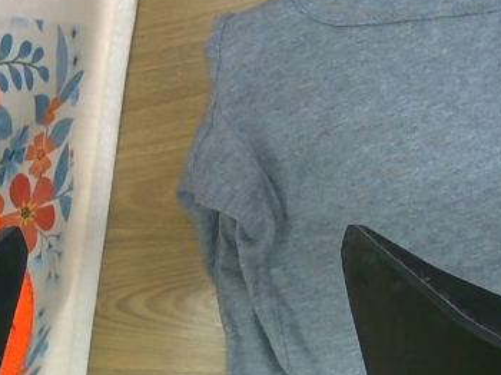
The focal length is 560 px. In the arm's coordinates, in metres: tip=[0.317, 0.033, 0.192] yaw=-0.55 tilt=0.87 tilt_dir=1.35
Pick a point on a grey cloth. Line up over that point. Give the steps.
Grey cloth: pixel (448, 96)
Spot straight below the gripper: (298, 184)
Gap right in the image ≈ 0.072 m
Gap up in the image ≈ 0.043 m
Image right, in the arm's axes = (cos(yaw), sin(yaw)) = (cos(-0.55), sin(-0.55)) = (0.853, -0.523)
Image up, in the arm's axes = (-sin(yaw), cos(yaw)) = (0.523, 0.853)
Move = gap right × image right + gap up × image up = 0.072 × (0.853, -0.523) + 0.043 × (0.523, 0.853) = (0.084, -0.001) m
Target = tip + move = (0.317, 0.033) + (0.084, -0.001) = (0.401, 0.032) m
Length of the move = √(0.084² + (-0.001)²) = 0.084 m
Lined up to begin with (within 0.02 m)? 0.084 ≥ 0.02, so no
